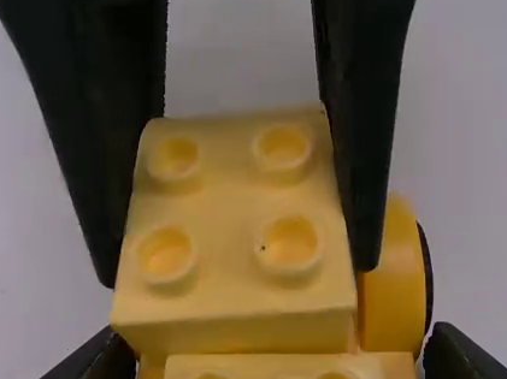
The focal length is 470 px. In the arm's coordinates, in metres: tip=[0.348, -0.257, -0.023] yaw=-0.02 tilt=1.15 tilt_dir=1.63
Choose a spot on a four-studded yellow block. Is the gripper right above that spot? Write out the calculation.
Four-studded yellow block: at (233, 214)
Going straight down, the gripper lands at: (274, 351)
Offset right in the picture: about -0.001 m
Offset up in the picture: about 0.009 m
Picture right, in the arm's axes = (cos(yaw), sin(yaw)) = (cos(-0.02), sin(-0.02)) = (1.000, -0.020)
Picture up, in the arm's axes = (-sin(yaw), cos(yaw)) = (0.020, 1.000)
Move = offset right * picture right + offset up * picture up = -0.001 * (1.000, -0.020) + 0.009 * (0.020, 1.000) = (-0.001, 0.009) m
Target = tip + move = (0.348, -0.257) + (-0.001, 0.009) = (0.347, -0.248) m
Distance to move = sqrt((-0.001)^2 + 0.009^2) = 0.009 m
Lined up (within 0.02 m)? 0.009 < 0.02, so yes
